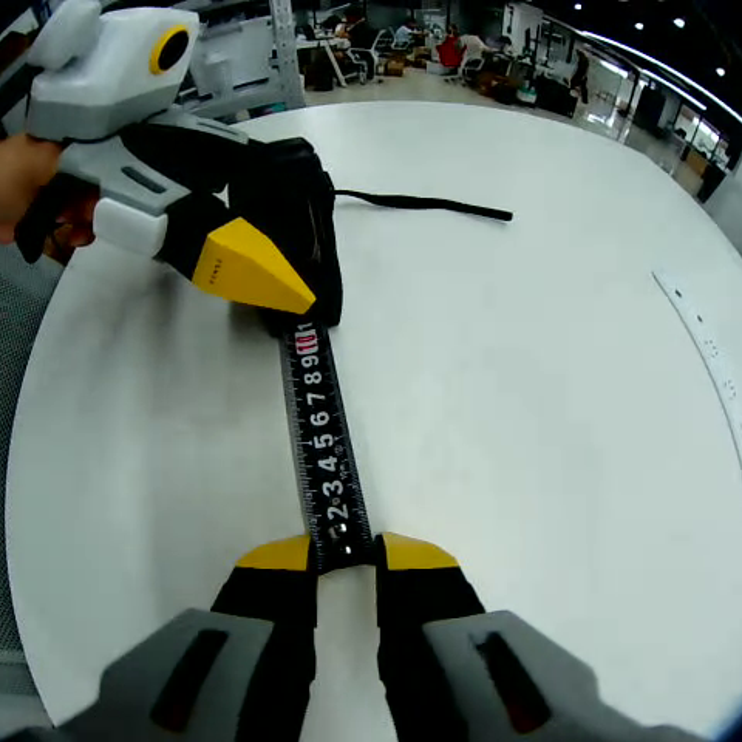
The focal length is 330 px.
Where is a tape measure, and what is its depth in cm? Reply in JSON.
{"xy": [331, 490], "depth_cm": 11.2}
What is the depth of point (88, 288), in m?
0.213
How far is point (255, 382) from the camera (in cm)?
16.1
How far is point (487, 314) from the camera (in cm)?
17.4
